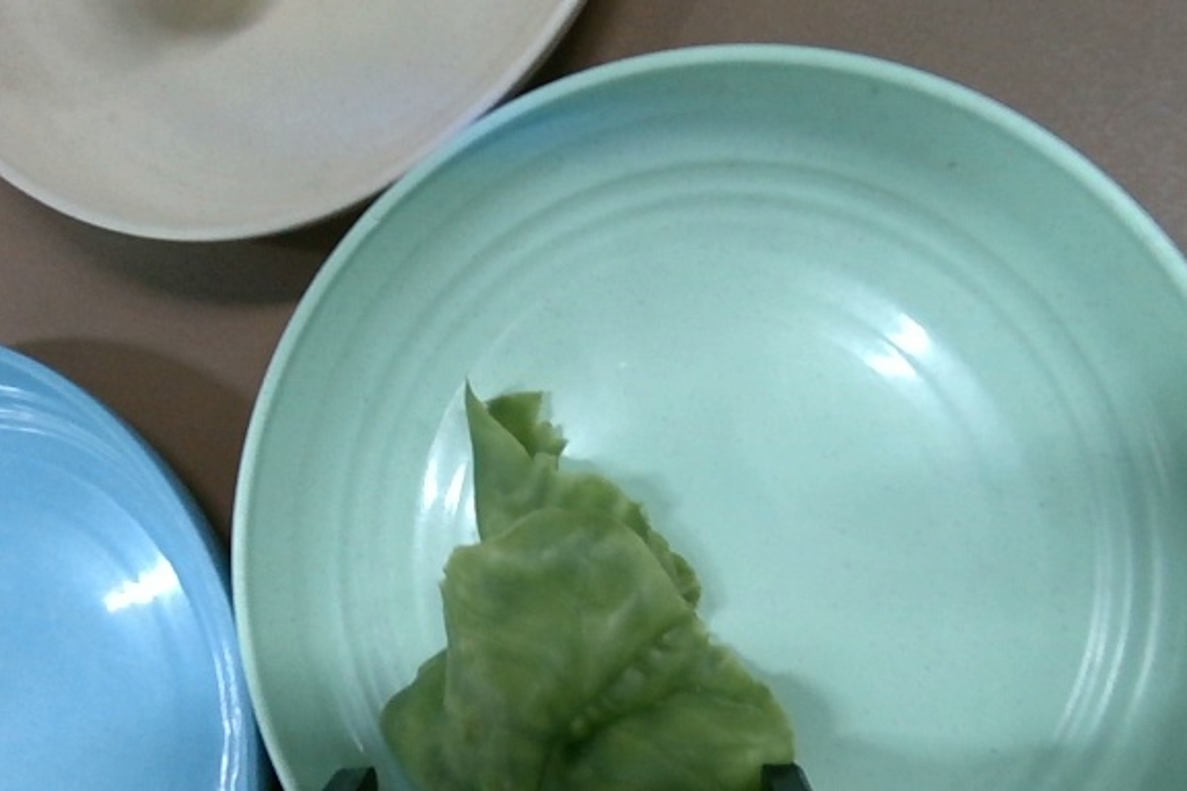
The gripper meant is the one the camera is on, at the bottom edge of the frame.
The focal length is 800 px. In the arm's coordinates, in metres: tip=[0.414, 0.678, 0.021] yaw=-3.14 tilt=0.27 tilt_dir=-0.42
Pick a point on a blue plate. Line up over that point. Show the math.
Blue plate: at (112, 773)
Spot straight below the gripper: (570, 787)
Offset right in the image: about -0.126 m
Offset up in the image: about -0.010 m
Image right, in the arm's axes = (cos(yaw), sin(yaw)) = (cos(-3.14), sin(-3.14)) = (-1.000, -0.002)
Image up, in the arm's axes = (-sin(yaw), cos(yaw)) = (0.002, -1.000)
Move = offset right * image right + offset up * image up = -0.126 * (-1.000, -0.002) + (-0.010) * (0.002, -1.000) = (0.126, 0.010) m
Target = tip + move = (0.414, 0.678) + (0.126, 0.010) = (0.540, 0.688) m
Length of the move = sqrt(0.126^2 + 0.010^2) = 0.126 m
Lined up before moving (within 0.02 m)? 0.126 >= 0.02, so no
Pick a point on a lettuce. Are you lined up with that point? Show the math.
Lettuce: at (584, 730)
Spot straight below the gripper: (570, 787)
Offset right in the image: about 0.007 m
Offset up in the image: about 0.016 m
Image right, in the arm's axes = (cos(yaw), sin(yaw)) = (cos(-3.14), sin(-3.14)) = (-1.000, -0.002)
Image up, in the arm's axes = (-sin(yaw), cos(yaw)) = (0.002, -1.000)
Move = offset right * image right + offset up * image up = 0.007 * (-1.000, -0.002) + 0.016 * (0.002, -1.000) = (-0.007, -0.016) m
Target = tip + move = (0.414, 0.678) + (-0.007, -0.016) = (0.407, 0.662) m
Length of the move = sqrt((-0.007)^2 + (-0.016)^2) = 0.017 m
Lined up (within 0.02 m)? 0.017 < 0.02, so yes
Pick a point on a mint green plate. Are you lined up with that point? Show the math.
Mint green plate: at (932, 402)
Spot straight below the gripper: (570, 787)
Offset right in the image: about 0.072 m
Offset up in the image: about 0.078 m
Image right, in the arm's axes = (cos(yaw), sin(yaw)) = (cos(-3.14), sin(-3.14)) = (-1.000, -0.002)
Image up, in the arm's axes = (-sin(yaw), cos(yaw)) = (0.002, -1.000)
Move = offset right * image right + offset up * image up = 0.072 * (-1.000, -0.002) + 0.078 * (0.002, -1.000) = (-0.072, -0.078) m
Target = tip + move = (0.414, 0.678) + (-0.072, -0.078) = (0.342, 0.600) m
Length of the move = sqrt((-0.072)^2 + (-0.078)^2) = 0.106 m
Lined up (within 0.02 m)? 0.106 >= 0.02, so no
